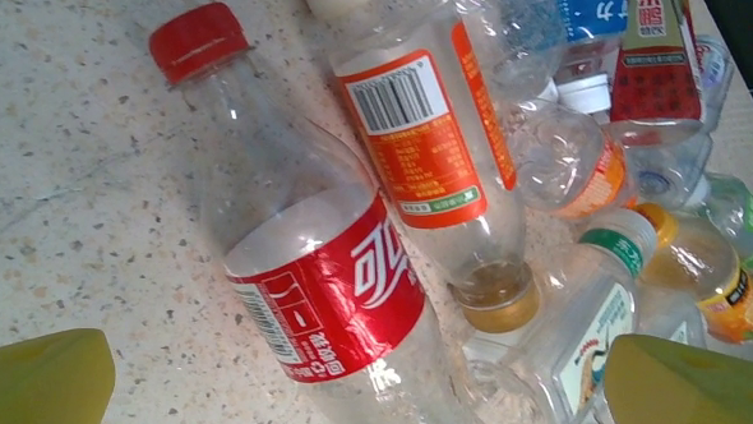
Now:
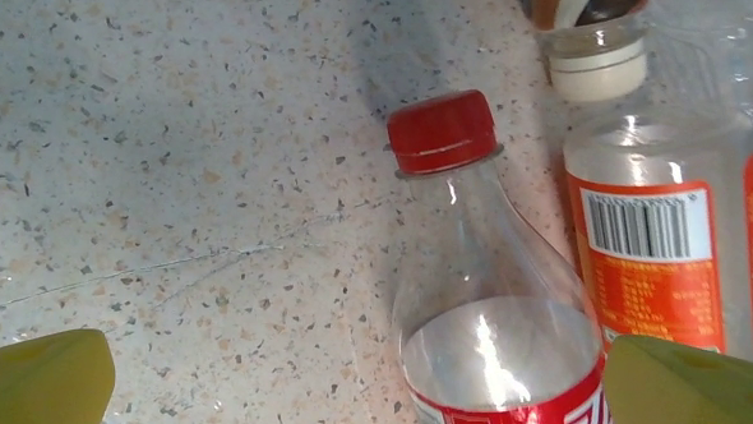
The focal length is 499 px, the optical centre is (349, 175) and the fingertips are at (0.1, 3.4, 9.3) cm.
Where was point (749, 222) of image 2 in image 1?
[469, 79]
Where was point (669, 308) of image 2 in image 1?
[433, 163]
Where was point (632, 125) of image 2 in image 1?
[378, 31]
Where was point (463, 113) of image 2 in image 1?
[208, 18]
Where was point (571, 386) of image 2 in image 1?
[349, 224]
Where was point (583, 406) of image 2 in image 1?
[366, 241]
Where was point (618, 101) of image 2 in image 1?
[366, 14]
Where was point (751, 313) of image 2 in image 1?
[491, 151]
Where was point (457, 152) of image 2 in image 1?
[211, 52]
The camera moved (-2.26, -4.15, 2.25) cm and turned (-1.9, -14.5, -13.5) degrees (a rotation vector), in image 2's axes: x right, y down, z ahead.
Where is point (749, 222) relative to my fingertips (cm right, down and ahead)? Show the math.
In image 1: (469, 79)
Lens distortion: small
With the camera's turn undone = (469, 79) rotated by (1.9, 14.5, 13.5) degrees = (639, 101)
Parallax in y = 101 - 222 = -121 px
Pixels from centre = 101 - 175 = -74 px
Depth = (focal length · move down - pixels from centre · move ahead) / parallax = (499 · (-4.15) - (-74) · 2.25) / (-121) = (-2070.85 - (-166.5)) / (-121) = -1904.35 / (-121) = 15.7 cm
Right of the camera ≈ 12.8 cm
Down from the camera ≈ 1.5 cm
From the fingertips = (right, down, depth) - fingertips = (12.8, 1.5, 15.7) - (0.1, 3.4, 9.3) = (12.7, -1.9, 6.4) cm
Would closing now pinch that exact spot? no
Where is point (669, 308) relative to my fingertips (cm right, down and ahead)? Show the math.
In image 1: (433, 163)
Lens distortion: small
With the camera's turn undone = (433, 163) rotated by (1.9, 14.5, 13.5) degrees = (573, 182)
Parallax in y = 182 - 308 = -126 px
Pixels from centre = 182 - 175 = 7 px
Depth = (focal length · move down - pixels from centre · move ahead) / parallax = (499 · (-4.15) - 7 · 2.25) / (-126) = (-2070.85 - 15.75) / (-126) = -2086.6 / (-126) = 16.6 cm
Right of the camera ≈ 10.8 cm
Down from the camera ≈ 4.5 cm
From the fingertips = (right, down, depth) - fingertips = (10.8, 4.5, 16.6) - (0.1, 3.4, 9.3) = (10.7, 1.1, 7.3) cm
Would closing now pinch that exact spot? no
